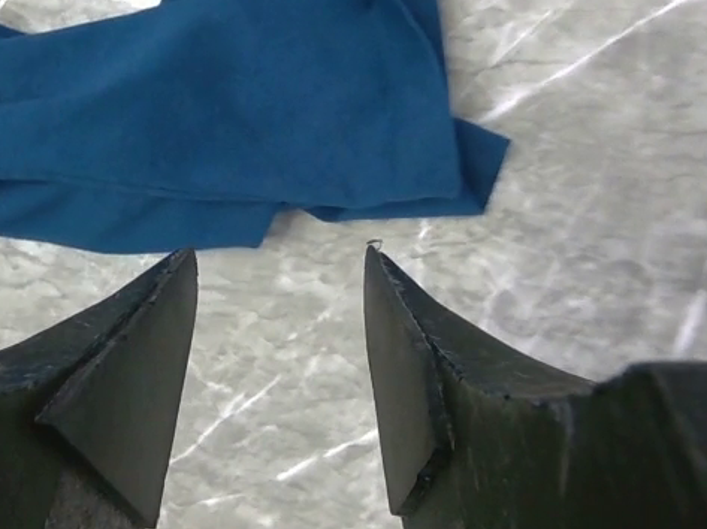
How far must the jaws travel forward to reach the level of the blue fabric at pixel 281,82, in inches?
~4.7 inches
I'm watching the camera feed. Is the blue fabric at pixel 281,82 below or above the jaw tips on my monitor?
above
